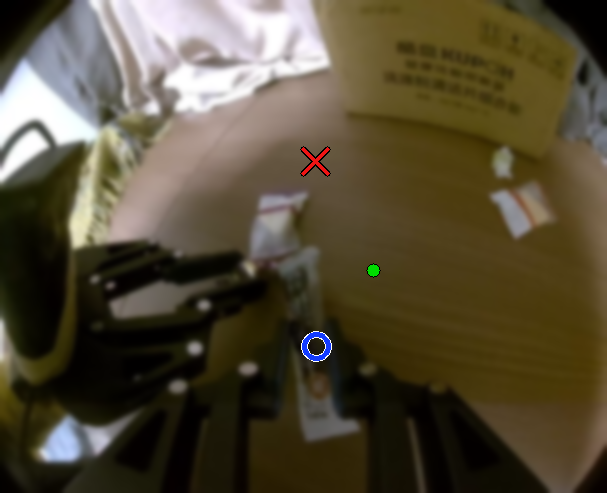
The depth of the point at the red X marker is 8.0in.
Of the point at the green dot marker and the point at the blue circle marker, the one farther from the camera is the point at the green dot marker.
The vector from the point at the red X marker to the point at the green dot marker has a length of 4.6in.
